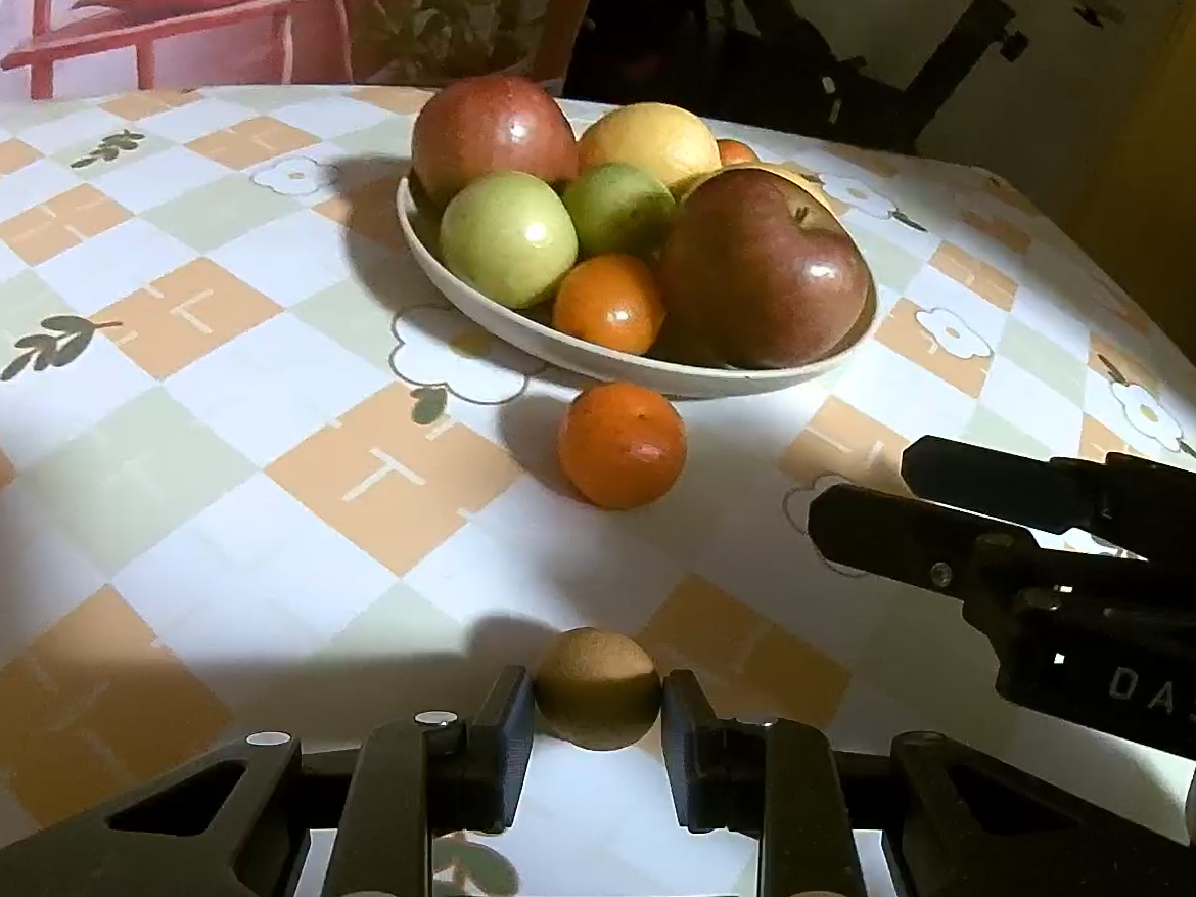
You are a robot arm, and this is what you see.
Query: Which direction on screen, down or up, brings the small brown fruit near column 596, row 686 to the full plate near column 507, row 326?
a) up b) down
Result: a)
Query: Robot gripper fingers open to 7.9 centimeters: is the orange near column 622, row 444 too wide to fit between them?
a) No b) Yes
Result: a)
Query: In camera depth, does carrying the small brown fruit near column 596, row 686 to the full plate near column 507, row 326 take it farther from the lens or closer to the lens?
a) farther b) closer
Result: a)
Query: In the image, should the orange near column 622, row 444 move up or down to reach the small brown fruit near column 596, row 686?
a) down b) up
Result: a)
